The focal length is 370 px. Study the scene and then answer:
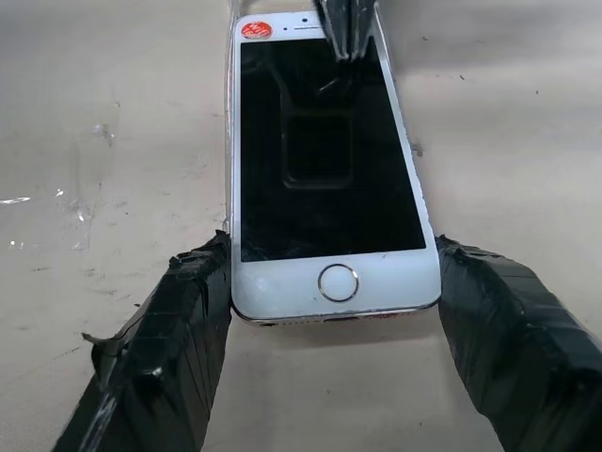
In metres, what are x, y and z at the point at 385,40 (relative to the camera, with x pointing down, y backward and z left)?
(-0.069, -0.136, -0.033)

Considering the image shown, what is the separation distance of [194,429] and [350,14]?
0.13 m

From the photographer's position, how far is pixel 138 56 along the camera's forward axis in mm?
143

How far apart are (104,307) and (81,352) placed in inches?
0.53

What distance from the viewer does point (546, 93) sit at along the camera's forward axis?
0.13 meters

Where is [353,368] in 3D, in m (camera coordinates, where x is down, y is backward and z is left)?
(0.038, -0.100, -0.015)

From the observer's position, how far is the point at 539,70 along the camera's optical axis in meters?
0.14

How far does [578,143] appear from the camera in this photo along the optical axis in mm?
125

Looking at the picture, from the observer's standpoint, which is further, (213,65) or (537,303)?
(213,65)

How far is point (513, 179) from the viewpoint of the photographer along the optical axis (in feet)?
0.39

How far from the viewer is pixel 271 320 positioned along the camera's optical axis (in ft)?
0.31

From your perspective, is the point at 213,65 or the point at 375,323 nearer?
the point at 375,323

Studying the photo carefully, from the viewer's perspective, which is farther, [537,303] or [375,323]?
[375,323]

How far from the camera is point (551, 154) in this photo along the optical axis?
123 millimetres

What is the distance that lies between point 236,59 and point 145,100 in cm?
3.7

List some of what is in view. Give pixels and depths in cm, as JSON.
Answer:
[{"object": "phone", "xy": [324, 160], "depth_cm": 11.2}]

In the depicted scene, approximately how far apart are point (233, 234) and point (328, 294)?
31mm

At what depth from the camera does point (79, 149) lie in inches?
5.08
